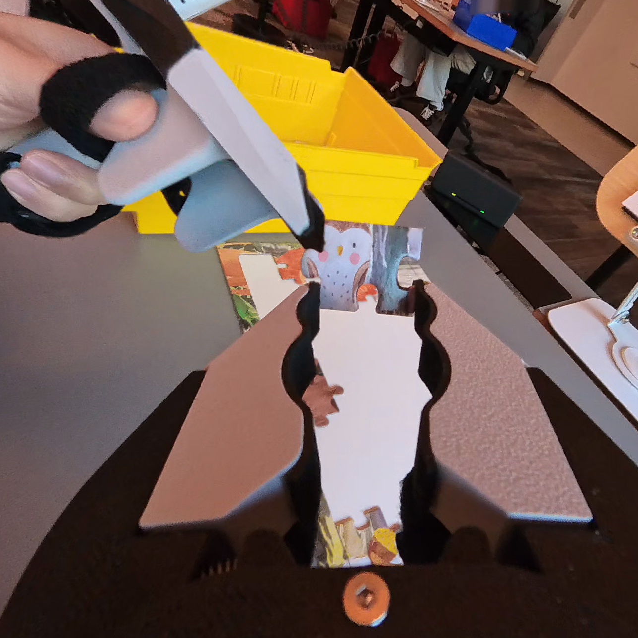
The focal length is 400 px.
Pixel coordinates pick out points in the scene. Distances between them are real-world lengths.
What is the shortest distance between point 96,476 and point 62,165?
0.482 feet

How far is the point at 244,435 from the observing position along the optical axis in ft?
0.26

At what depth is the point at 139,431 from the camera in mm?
84

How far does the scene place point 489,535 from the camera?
6.1 centimetres

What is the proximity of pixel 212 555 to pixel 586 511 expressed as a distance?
0.193ft

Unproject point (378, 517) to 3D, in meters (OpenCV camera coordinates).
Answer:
(0.040, 0.123, 0.246)

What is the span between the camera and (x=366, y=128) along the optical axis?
489 mm

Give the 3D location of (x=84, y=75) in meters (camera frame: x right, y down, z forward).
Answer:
(-0.071, -0.076, 0.137)

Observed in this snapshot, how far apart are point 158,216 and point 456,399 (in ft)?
1.04

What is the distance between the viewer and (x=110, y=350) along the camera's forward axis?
0.903 feet

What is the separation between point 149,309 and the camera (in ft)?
1.00

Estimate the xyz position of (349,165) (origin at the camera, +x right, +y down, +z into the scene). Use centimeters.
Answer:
(3.1, -13.9, 36.1)

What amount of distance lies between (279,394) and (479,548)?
0.161ft

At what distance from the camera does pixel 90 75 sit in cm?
13.7

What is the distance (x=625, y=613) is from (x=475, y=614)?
0.02 metres

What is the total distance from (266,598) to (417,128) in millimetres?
836

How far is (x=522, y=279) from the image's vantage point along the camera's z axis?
496mm

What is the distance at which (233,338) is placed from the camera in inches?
12.11
